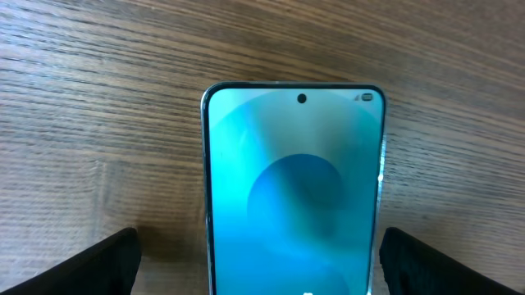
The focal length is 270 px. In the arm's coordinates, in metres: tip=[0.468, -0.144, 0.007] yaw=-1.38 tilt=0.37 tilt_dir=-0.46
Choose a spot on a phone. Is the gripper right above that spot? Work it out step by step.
Phone: pixel (294, 138)
Where the gripper would land: (259, 239)
Offset right in the picture ≈ 0.011 m
Offset up in the picture ≈ 0.038 m
Picture right, in the arm's axes = (cos(yaw), sin(yaw)) = (cos(-1.38), sin(-1.38)) = (0.190, -0.982)
Picture up, in the arm's axes = (-sin(yaw), cos(yaw)) = (0.982, 0.190)
Move = offset right × picture right + offset up × picture up = 0.011 × (0.190, -0.982) + 0.038 × (0.982, 0.190) = (0.039, -0.004) m
Goal = tip + move = (0.468, -0.144) + (0.039, -0.004) = (0.507, -0.148) m
Distance to move = √(0.039² + (-0.004)²) = 0.039 m
Lined up (within 0.02 m)? 0.039 ≥ 0.02, so no
